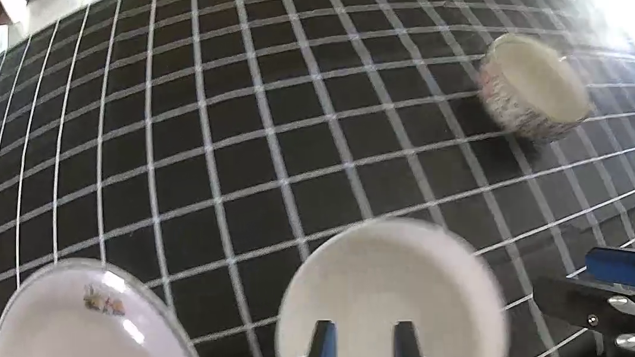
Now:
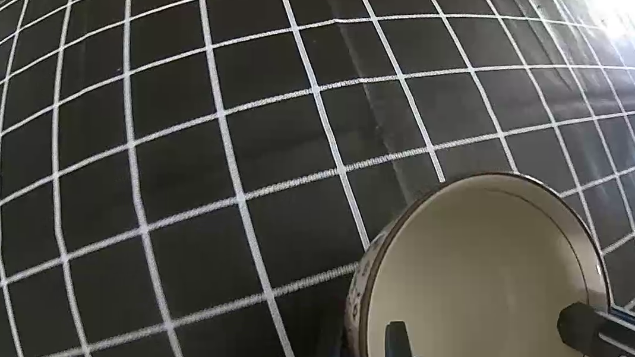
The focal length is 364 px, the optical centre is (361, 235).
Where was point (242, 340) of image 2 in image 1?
[432, 114]
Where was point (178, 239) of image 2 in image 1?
[394, 72]
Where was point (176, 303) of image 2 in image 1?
[396, 96]
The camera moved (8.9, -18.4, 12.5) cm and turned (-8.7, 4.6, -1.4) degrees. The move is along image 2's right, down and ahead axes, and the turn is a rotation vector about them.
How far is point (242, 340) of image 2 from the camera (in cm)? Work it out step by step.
Same point in image 1: (432, 114)
Lens distortion: too large to triangulate
Depth by eye ~ 14.3 cm
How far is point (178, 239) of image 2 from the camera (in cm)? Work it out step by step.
Same point in image 1: (394, 72)
Lens distortion: too large to triangulate
Depth by eye ~ 14.3 cm
